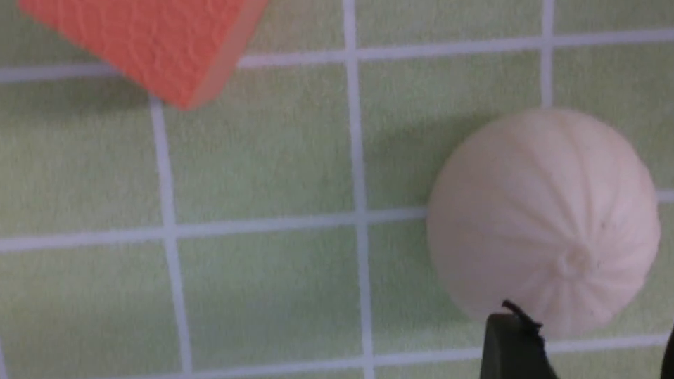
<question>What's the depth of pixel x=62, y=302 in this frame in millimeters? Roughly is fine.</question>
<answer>156 millimetres</answer>
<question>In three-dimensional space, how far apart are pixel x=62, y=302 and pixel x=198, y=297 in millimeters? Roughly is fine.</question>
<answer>33 millimetres</answer>
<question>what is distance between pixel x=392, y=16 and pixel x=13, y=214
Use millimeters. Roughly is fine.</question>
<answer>99 millimetres</answer>
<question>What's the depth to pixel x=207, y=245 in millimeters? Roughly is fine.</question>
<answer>154 millimetres</answer>
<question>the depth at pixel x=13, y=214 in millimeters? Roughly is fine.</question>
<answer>151 millimetres</answer>
